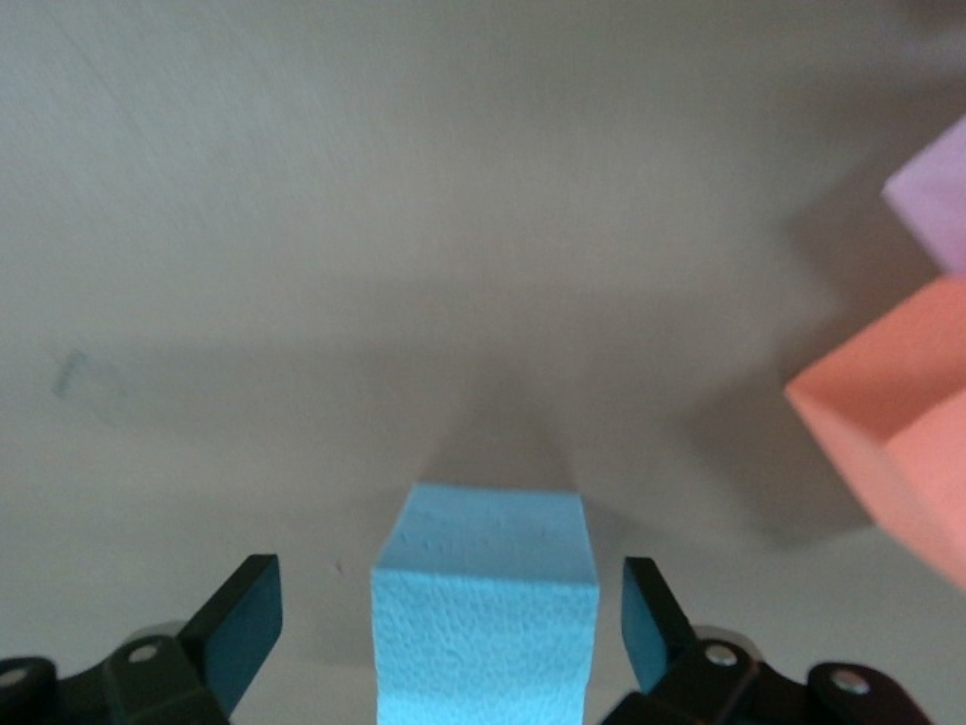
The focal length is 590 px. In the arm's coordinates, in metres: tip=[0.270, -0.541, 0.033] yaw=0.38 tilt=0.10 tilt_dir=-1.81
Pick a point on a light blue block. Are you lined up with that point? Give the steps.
Light blue block: pixel (485, 577)
Spot straight below the gripper: (451, 590)
Gap right in the image ≈ 0.010 m
Gap up in the image ≈ 0.012 m
Image right, in the arm's axes = (cos(yaw), sin(yaw)) = (cos(0.38), sin(0.38)) = (0.929, 0.371)
Image up, in the arm's axes = (-sin(yaw), cos(yaw)) = (-0.371, 0.929)
Move = gap right × image right + gap up × image up = 0.010 × (0.929, 0.371) + 0.012 × (-0.371, 0.929) = (0.005, 0.015) m
New position = tip + move = (0.270, -0.541) + (0.005, 0.015) = (0.275, -0.526) m
Distance to move = √(0.005² + 0.015²) = 0.016 m
Lined up (within 0.02 m)? 0.016 < 0.02, so yes
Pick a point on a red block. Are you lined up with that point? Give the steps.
Red block: pixel (880, 401)
Spot straight below the gripper: (451, 590)
Gap right in the image ≈ 0.114 m
Gap up in the image ≈ 0.053 m
Image right, in the arm's axes = (cos(yaw), sin(yaw)) = (cos(0.38), sin(0.38)) = (0.929, 0.371)
Image up, in the arm's axes = (-sin(yaw), cos(yaw)) = (-0.371, 0.929)
Move = gap right × image right + gap up × image up = 0.114 × (0.929, 0.371) + 0.053 × (-0.371, 0.929) = (0.086, 0.092) m
New position = tip + move = (0.270, -0.541) + (0.086, 0.092) = (0.356, -0.449) m
Distance to move = √(0.086² + 0.092²) = 0.126 m
Lined up (within 0.02 m)? 0.126 ≥ 0.02, so no
